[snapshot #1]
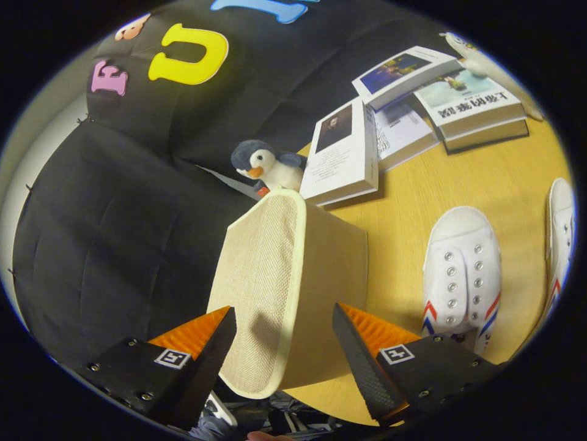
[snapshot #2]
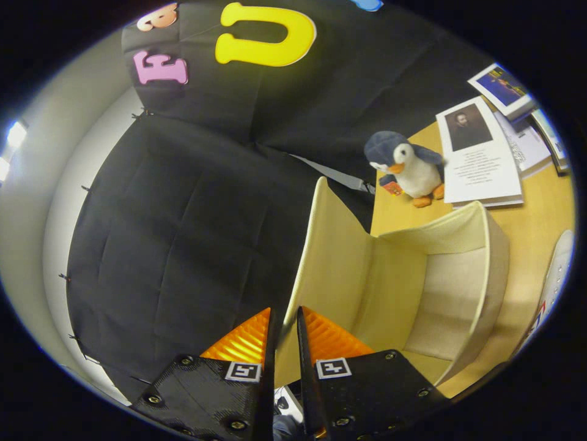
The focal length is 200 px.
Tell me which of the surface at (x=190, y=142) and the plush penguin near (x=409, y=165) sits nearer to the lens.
The plush penguin near (x=409, y=165)

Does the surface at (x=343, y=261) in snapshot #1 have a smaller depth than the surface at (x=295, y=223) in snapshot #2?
Yep

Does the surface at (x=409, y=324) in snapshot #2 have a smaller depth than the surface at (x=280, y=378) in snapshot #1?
Nope

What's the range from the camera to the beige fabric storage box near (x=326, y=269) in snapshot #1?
19.9 cm

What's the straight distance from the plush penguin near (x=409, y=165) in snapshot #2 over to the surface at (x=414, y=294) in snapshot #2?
28.4 cm

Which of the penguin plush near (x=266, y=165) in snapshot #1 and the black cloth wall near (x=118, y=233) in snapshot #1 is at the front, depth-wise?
The penguin plush

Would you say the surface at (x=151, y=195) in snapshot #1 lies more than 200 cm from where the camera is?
Nope

